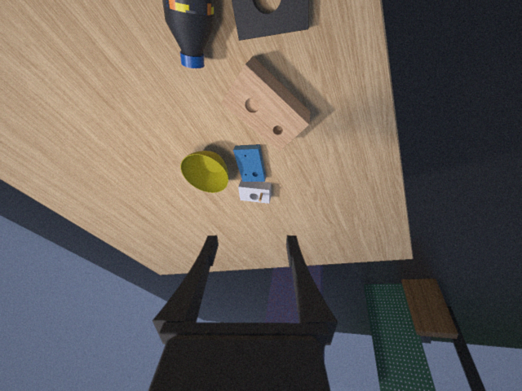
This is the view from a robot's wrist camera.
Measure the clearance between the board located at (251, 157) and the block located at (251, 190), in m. 0.009 meters
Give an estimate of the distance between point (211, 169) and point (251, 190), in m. 0.097 meters
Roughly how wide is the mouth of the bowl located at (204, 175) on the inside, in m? 0.093 meters
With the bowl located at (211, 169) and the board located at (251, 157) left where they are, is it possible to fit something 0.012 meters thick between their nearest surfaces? yes
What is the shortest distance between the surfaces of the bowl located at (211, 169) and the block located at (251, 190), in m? 0.028 meters
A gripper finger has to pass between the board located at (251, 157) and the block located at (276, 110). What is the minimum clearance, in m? 0.039 meters
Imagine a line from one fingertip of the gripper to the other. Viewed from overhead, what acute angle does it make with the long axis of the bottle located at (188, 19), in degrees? 80°
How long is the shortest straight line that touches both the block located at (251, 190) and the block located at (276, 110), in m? 0.109 meters
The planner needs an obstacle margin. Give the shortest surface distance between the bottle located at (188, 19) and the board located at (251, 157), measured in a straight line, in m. 0.137 meters
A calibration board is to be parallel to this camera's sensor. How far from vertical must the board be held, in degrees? 43°
